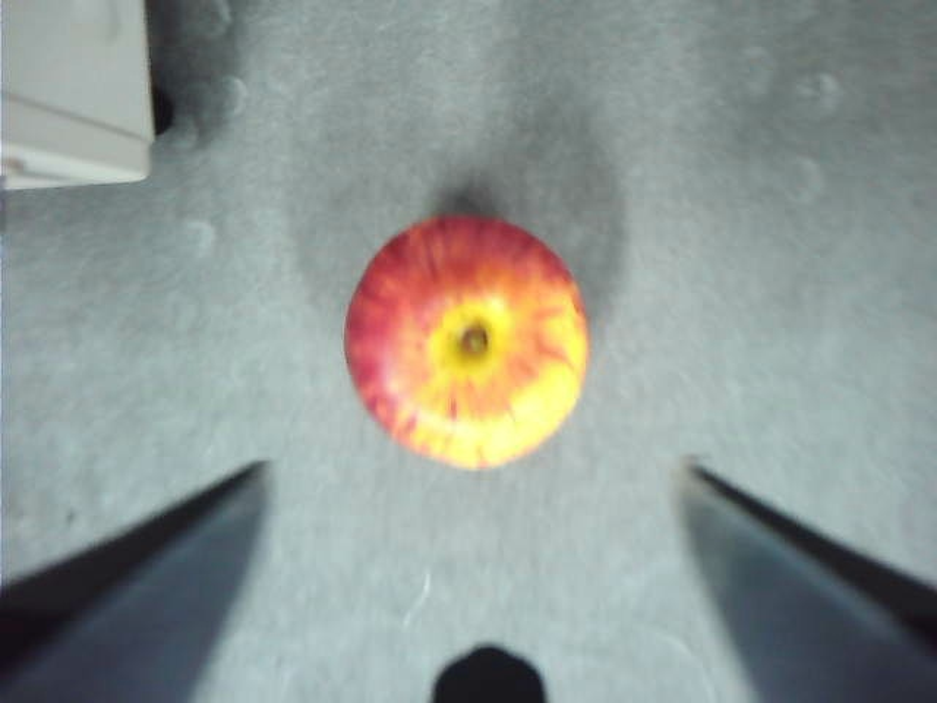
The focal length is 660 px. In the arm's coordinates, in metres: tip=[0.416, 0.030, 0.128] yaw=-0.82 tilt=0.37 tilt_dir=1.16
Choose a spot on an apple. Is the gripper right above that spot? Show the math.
Apple: pixel (466, 339)
Spot straight below the gripper: (505, 436)
Error right in the image ≈ -0.012 m
Error up in the image ≈ 0.027 m
Image right, in the arm's axes = (cos(yaw), sin(yaw)) = (cos(-0.82), sin(-0.82)) = (0.682, -0.731)
Image up, in the arm's axes = (-sin(yaw), cos(yaw)) = (0.731, 0.682)
Move = error right × image right + error up × image up = -0.012 × (0.682, -0.731) + 0.027 × (0.731, 0.682) = (0.012, 0.027) m
Goal = tip + move = (0.416, 0.030) + (0.012, 0.027) = (0.428, 0.057) m
Length of the move = √(0.012² + 0.027²) = 0.030 m
Lined up (within 0.02 m)? 0.030 ≥ 0.02, so no
